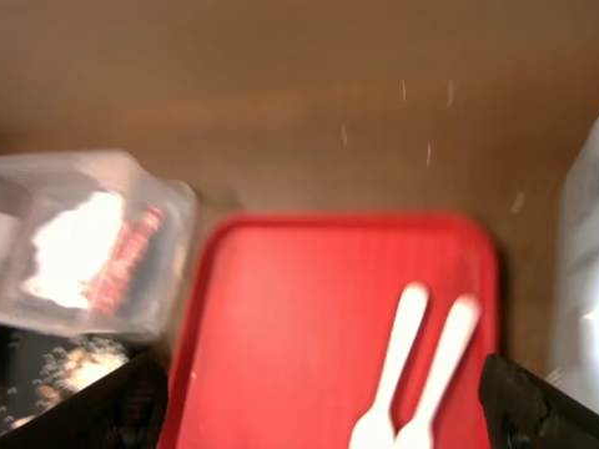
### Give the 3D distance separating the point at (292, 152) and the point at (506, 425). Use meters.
0.394

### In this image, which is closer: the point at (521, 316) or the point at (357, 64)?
point at (521, 316)

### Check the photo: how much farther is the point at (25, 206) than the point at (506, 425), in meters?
0.525

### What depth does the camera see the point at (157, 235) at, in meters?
0.492

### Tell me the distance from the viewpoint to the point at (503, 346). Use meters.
0.303

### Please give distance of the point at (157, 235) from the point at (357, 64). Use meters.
0.300

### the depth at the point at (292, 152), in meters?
0.451

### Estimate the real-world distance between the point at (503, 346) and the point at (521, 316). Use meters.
0.027

